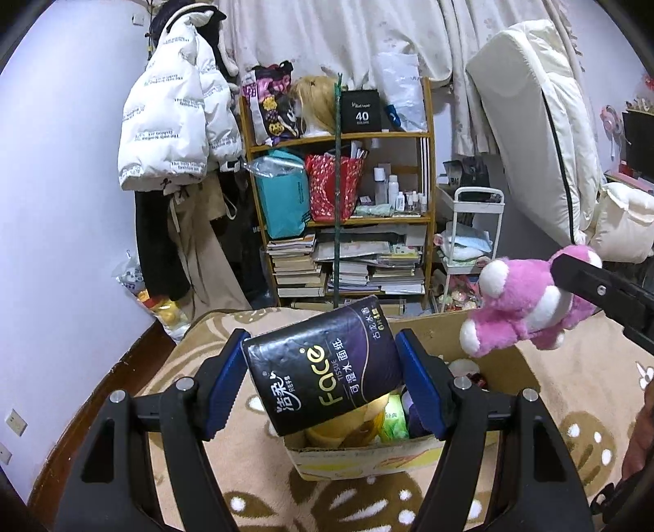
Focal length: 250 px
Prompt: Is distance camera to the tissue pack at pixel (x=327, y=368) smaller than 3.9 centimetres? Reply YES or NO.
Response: NO

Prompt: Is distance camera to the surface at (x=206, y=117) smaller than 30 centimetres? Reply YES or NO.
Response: NO

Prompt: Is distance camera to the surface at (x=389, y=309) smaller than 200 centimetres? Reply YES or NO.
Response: YES

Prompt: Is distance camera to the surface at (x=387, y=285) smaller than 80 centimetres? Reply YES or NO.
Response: NO

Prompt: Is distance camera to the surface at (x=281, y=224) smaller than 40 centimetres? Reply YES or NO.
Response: NO

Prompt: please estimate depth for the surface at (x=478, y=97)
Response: approx. 73.7 centimetres

